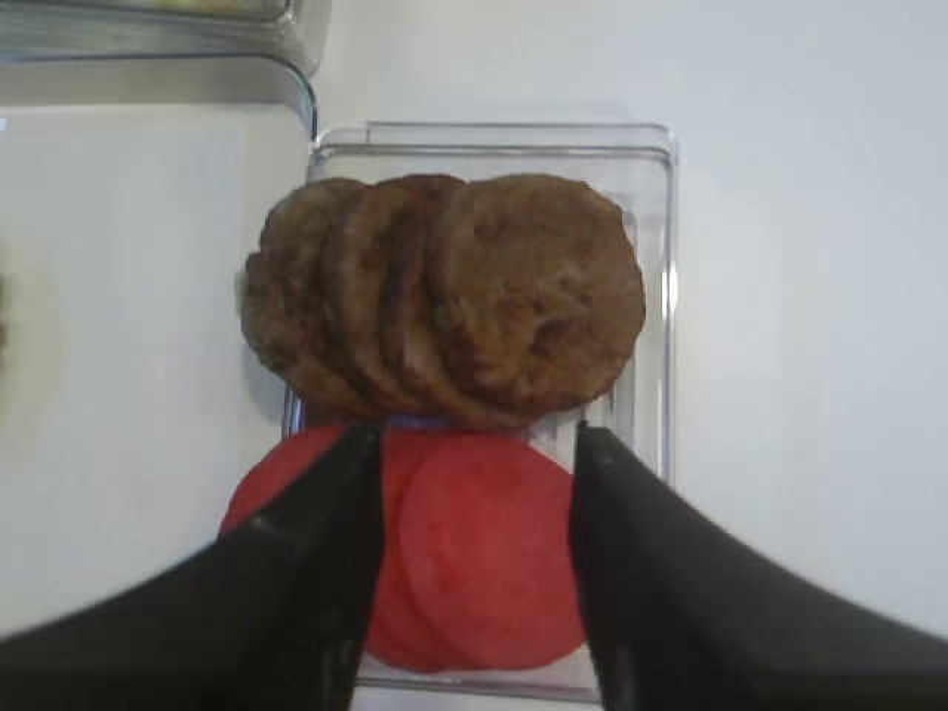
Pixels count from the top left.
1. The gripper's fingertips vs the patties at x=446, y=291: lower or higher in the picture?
lower
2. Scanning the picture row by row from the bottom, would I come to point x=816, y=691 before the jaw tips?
yes
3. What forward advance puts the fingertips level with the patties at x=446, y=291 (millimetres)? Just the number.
122
